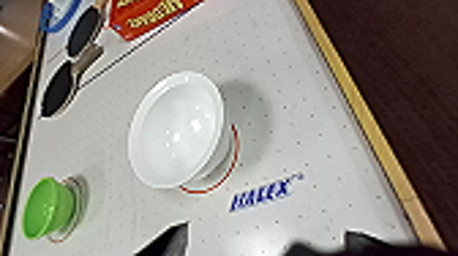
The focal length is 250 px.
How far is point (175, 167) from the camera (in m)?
0.318
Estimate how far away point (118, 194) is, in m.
0.420
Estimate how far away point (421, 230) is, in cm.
18.9
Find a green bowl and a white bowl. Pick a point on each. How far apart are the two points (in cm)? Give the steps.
Green bowl: at (50, 194), depth ≈ 46.3 cm
White bowl: at (178, 134), depth ≈ 33.9 cm
Offset across the image ≈ 29.1 cm
Depth offset = 46.3 − 33.9 = 12.4 cm
Straight-line distance = √(offset across the image² + depth offset²) = √(29.1² + 12.4²) = 31.6 cm
